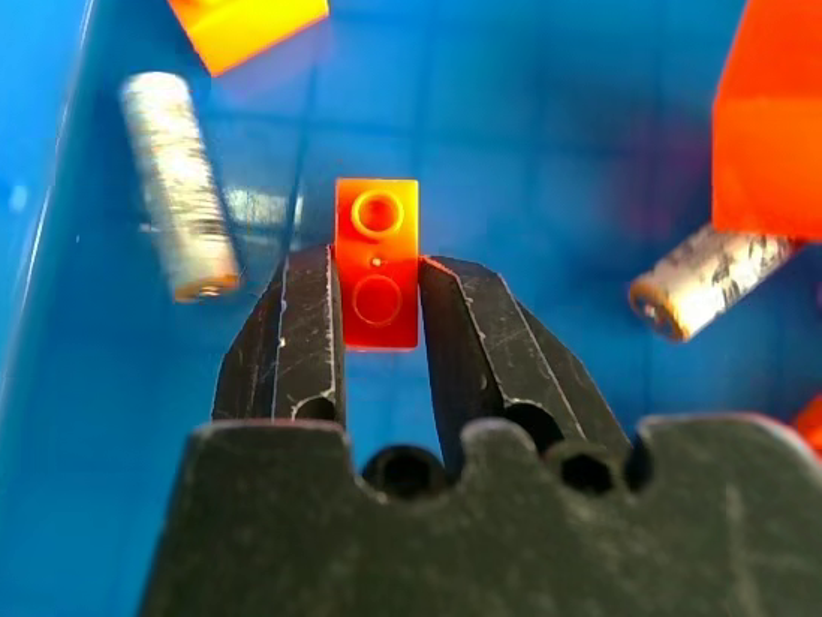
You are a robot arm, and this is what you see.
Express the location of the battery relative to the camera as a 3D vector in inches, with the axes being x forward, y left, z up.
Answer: [4.4, 1.0, 0.1]
